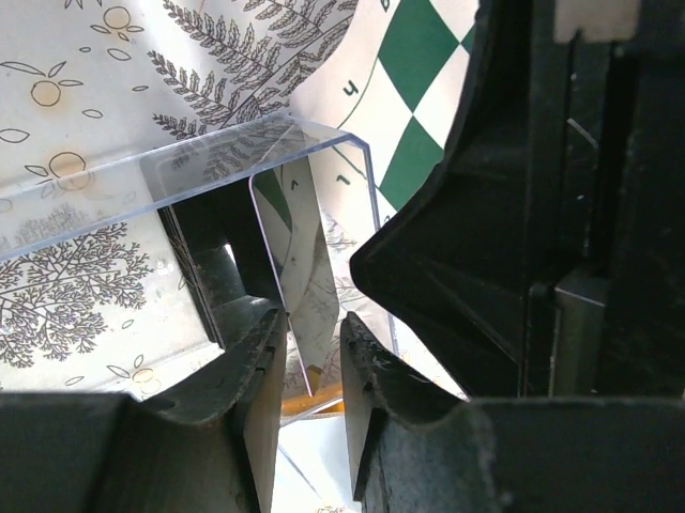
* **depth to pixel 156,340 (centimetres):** 19
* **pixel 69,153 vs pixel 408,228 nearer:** pixel 408,228
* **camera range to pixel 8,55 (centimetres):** 14
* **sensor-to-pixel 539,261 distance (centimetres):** 8
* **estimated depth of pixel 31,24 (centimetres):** 14
